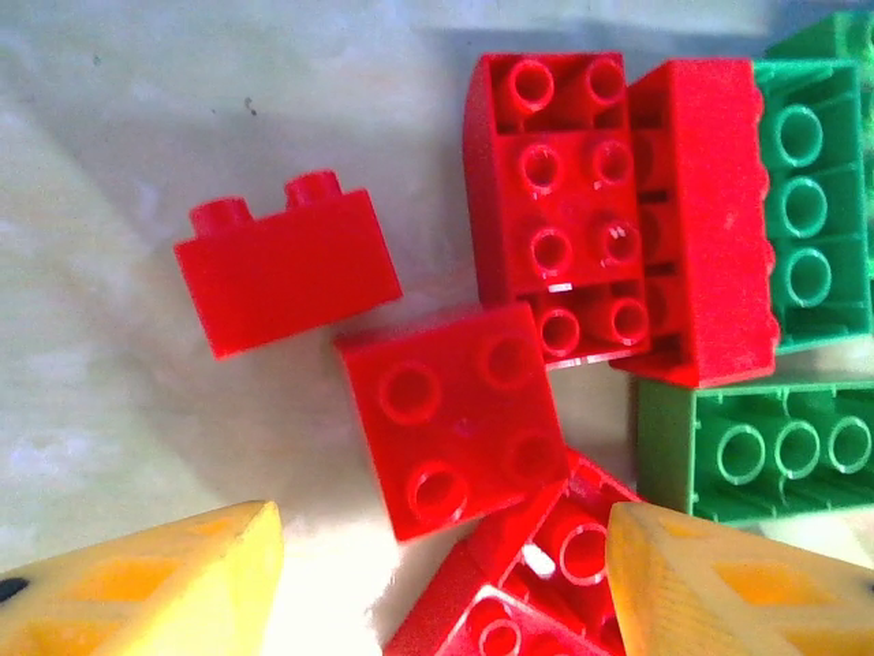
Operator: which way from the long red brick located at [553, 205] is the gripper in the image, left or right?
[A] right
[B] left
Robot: [B] left
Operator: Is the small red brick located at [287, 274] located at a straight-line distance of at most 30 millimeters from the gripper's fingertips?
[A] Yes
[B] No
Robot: [B] No
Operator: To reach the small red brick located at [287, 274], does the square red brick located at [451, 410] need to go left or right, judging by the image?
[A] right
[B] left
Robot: [B] left
